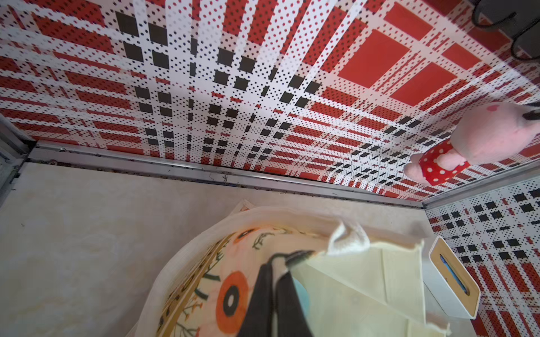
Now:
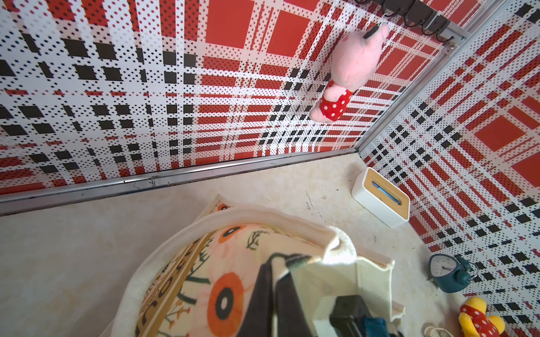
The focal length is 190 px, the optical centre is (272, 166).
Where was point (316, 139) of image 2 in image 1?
[386, 182]
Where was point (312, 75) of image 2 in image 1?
[421, 127]
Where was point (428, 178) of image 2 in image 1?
[513, 278]
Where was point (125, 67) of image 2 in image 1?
[254, 81]
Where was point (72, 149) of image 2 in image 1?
[177, 132]
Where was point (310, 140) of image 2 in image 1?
[380, 181]
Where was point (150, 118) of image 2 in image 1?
[249, 125]
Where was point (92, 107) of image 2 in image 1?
[210, 105]
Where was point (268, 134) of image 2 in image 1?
[342, 164]
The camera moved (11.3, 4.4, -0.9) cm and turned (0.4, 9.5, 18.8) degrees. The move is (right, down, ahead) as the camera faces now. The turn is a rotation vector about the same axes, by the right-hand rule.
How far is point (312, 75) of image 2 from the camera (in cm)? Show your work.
Same point in image 1: (421, 127)
Lens distortion: small, but non-square pixels can throw off triangulation
Estimated depth ≈ 47.0 cm
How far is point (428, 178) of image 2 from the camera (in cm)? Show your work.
Same point in image 1: (513, 278)
Lens distortion: small, but non-square pixels can throw off triangulation
Estimated depth ≈ 69.3 cm
